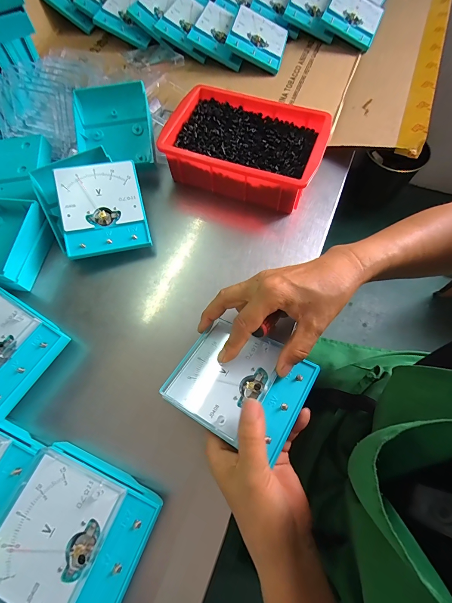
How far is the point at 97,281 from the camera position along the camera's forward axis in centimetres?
35.7

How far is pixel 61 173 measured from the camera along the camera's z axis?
1.126 ft

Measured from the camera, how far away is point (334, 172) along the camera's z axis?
16.50 inches

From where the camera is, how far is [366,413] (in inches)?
13.36

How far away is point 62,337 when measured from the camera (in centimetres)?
29.8

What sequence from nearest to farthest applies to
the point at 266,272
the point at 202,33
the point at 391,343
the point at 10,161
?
the point at 266,272, the point at 10,161, the point at 202,33, the point at 391,343

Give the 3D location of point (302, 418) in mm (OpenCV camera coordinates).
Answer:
(67, 103, 250)

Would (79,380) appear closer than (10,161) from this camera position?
Yes

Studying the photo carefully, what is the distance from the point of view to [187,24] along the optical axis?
49.6 cm

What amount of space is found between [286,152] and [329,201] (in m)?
0.089

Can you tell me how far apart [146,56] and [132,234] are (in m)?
0.407

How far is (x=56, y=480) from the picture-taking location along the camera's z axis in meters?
0.240

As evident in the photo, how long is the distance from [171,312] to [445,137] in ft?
5.141

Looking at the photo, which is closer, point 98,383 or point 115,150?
point 98,383

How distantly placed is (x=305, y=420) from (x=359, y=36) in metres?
0.641

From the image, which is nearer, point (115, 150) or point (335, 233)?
point (115, 150)

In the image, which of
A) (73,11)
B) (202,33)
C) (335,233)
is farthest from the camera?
(335,233)

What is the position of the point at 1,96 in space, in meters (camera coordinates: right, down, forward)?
(-0.334, -0.305, 0.424)

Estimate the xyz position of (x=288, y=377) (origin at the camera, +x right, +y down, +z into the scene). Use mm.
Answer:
(57, 69, 260)

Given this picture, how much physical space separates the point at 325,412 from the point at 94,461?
0.284 meters

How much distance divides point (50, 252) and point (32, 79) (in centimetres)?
29.0

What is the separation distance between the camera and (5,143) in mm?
408

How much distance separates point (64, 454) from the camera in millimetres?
253
